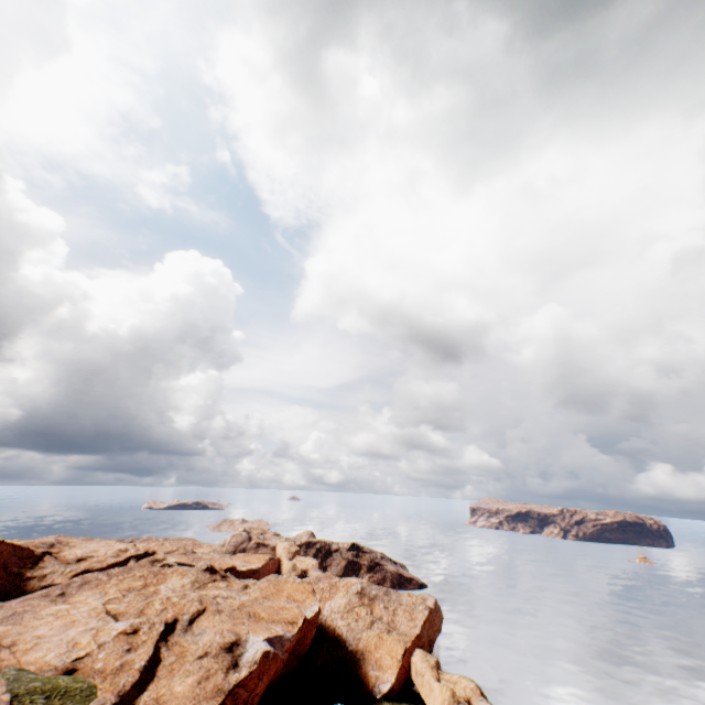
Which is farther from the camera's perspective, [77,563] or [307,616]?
[77,563]

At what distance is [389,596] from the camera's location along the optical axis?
63.6 metres

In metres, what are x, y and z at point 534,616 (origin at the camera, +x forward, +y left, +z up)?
(77.25, -39.95, -57.82)

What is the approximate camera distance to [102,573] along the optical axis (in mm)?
53094

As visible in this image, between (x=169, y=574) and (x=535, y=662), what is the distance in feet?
202

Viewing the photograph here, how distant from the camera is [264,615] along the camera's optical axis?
43.9 meters

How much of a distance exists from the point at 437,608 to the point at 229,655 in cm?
4134

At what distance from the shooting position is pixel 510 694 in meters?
48.8

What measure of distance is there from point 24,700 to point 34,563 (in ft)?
155

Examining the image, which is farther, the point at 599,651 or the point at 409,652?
the point at 599,651

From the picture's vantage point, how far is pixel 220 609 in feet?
138

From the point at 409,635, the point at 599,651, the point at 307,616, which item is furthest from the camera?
the point at 599,651

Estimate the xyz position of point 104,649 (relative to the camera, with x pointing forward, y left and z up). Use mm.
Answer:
(33469, 23585, -28187)

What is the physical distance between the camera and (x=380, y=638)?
5134 centimetres

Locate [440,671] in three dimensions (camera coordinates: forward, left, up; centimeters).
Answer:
(4653, -1156, -4210)

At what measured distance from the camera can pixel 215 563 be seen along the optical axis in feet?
243

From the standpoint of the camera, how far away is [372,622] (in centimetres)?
5609

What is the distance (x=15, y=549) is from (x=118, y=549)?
60.2 ft

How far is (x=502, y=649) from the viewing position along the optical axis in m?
61.6

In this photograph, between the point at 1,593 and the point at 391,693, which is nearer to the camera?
the point at 391,693

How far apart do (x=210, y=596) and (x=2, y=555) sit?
3424 centimetres

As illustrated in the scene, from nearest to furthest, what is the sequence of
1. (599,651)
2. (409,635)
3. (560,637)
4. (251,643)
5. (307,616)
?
(251,643) → (307,616) → (409,635) → (599,651) → (560,637)

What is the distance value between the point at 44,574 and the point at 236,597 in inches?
1387
